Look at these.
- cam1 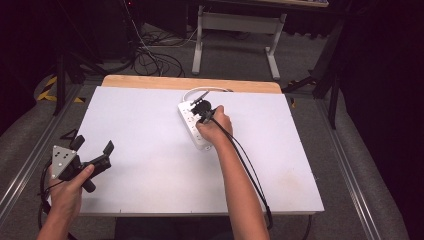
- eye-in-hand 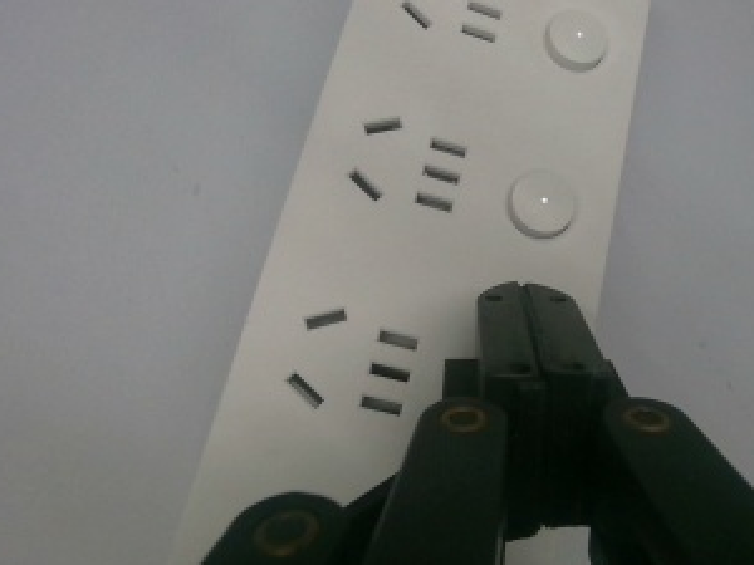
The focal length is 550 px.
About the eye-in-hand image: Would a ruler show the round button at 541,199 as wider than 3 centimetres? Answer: No
